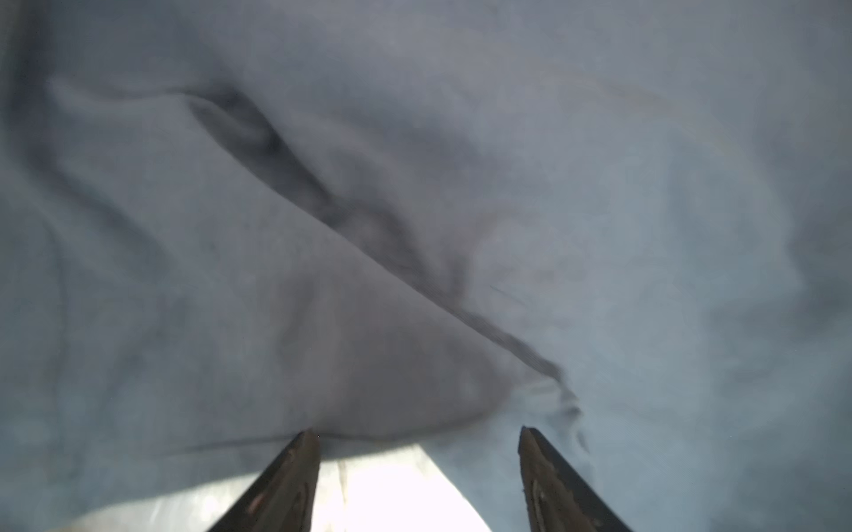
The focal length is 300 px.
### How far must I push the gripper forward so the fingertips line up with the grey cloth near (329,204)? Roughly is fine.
4 cm

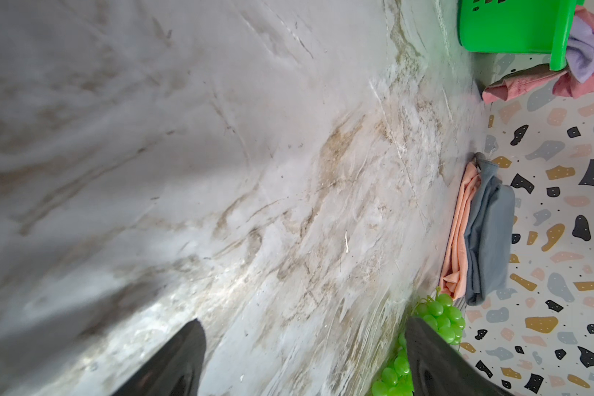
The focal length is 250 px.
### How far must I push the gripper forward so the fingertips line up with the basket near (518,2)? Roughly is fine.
22 cm

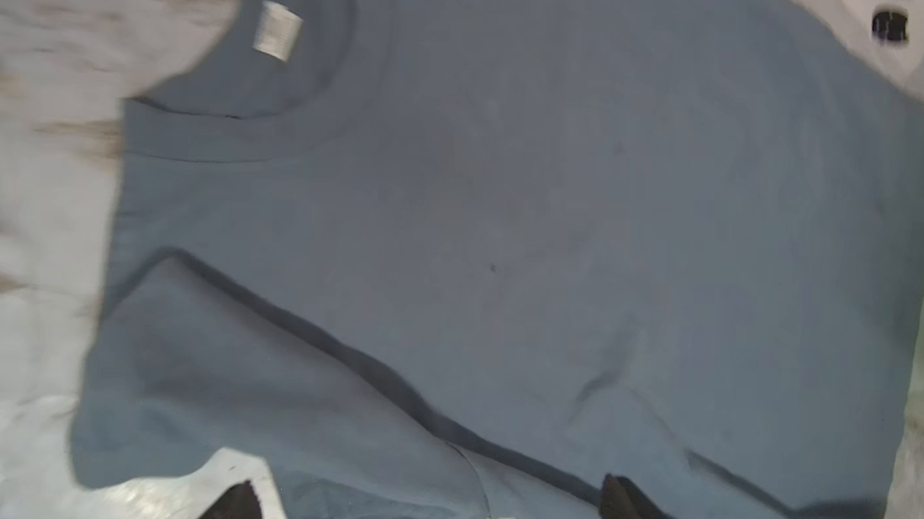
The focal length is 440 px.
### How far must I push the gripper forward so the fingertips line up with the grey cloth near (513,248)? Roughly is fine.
21 cm

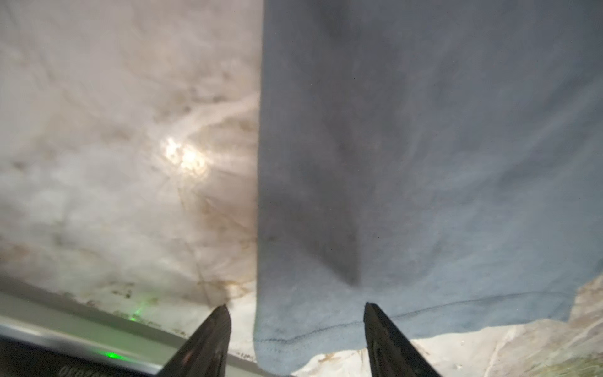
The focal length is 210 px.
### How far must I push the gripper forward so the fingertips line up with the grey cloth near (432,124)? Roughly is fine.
2 cm

